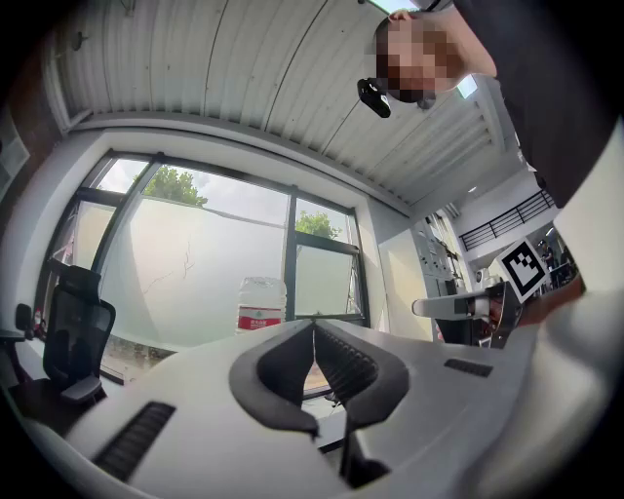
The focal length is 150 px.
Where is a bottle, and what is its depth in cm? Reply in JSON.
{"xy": [260, 304], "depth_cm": 61.0}
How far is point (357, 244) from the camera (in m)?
1.842
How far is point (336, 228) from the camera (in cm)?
192.5
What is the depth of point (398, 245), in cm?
133.5
